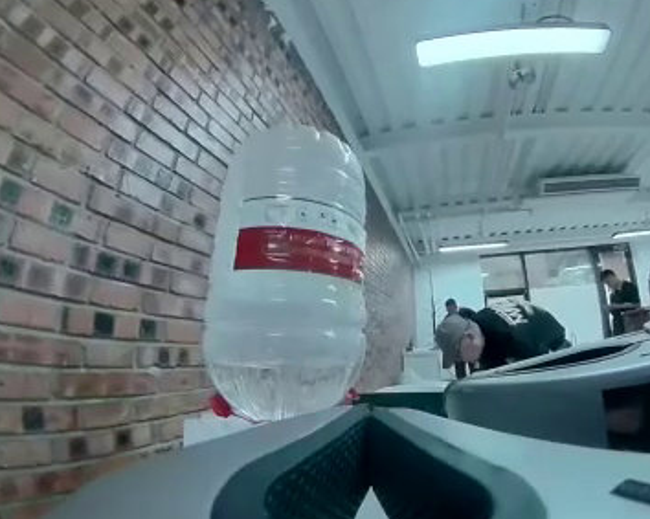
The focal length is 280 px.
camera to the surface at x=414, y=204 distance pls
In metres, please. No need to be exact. About 3.82 metres
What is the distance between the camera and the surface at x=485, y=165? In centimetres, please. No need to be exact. About 280 centimetres
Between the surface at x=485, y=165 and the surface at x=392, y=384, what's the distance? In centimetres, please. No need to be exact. About 274 centimetres
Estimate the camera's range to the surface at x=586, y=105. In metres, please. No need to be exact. About 1.66 metres
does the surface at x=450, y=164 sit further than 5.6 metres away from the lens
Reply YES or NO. NO
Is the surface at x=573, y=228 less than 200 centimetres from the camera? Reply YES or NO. NO
